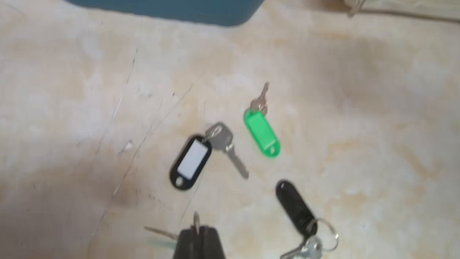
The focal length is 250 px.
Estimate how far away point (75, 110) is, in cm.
20.3
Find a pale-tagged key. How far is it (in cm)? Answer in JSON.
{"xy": [218, 134], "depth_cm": 23.0}
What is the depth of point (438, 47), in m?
0.400
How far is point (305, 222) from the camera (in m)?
0.218
